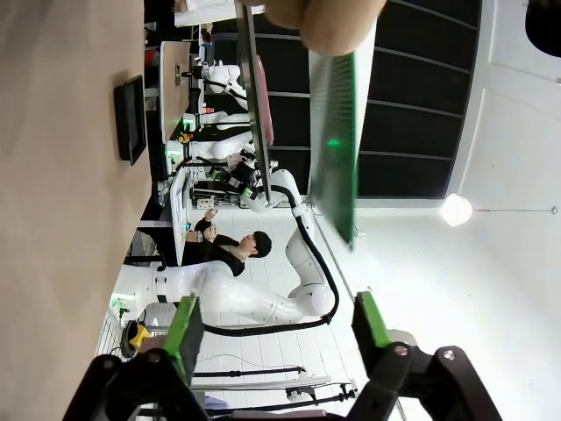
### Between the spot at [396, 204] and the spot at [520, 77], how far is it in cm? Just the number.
325

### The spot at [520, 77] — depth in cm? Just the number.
349

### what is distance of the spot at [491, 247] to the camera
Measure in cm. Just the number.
454

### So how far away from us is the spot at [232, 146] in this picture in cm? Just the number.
200

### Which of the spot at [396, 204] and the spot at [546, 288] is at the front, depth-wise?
spot at [546, 288]

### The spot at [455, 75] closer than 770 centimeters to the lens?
Yes.

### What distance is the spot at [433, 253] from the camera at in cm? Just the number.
450

